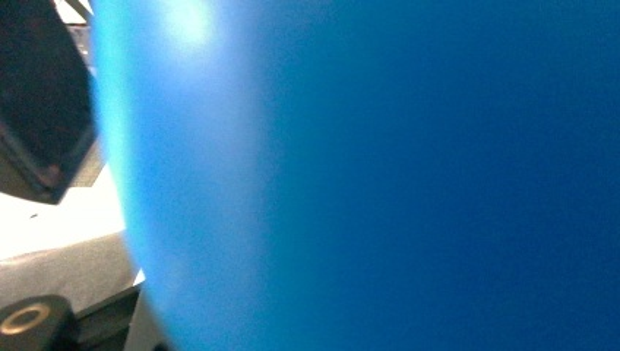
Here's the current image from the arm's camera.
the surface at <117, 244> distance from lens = 399 mm
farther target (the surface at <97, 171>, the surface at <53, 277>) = The surface at <97, 171>
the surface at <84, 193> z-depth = 1382 mm
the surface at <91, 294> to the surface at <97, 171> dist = 1373 mm
